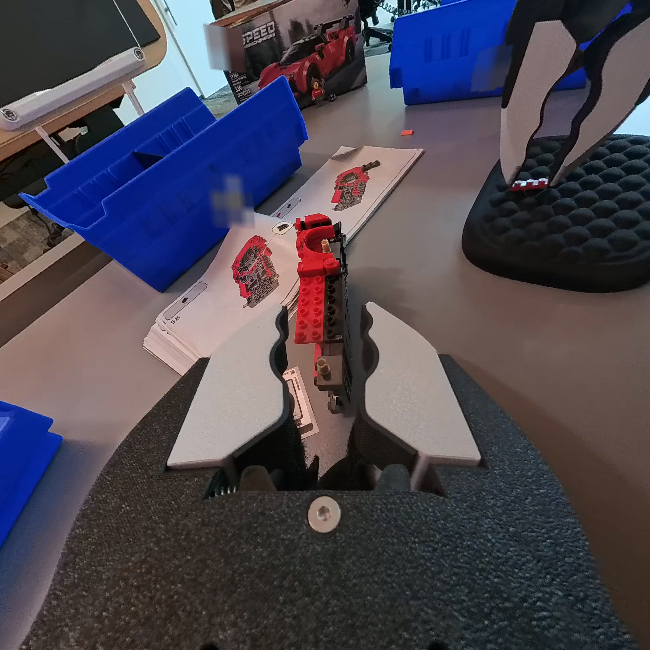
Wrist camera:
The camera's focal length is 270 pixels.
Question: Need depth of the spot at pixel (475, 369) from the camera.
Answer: I'd say 6.8 in.

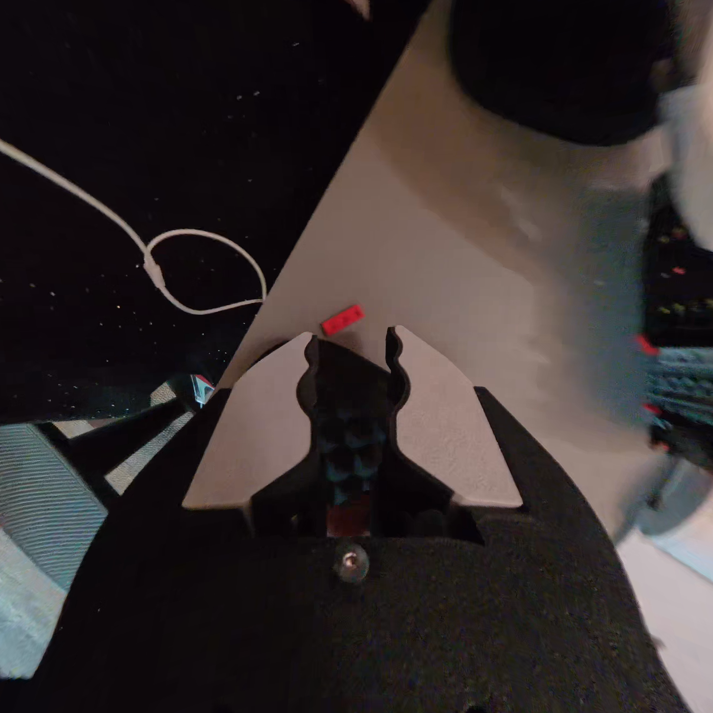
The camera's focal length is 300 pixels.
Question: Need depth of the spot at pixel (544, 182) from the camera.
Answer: I'd say 6.2 in.

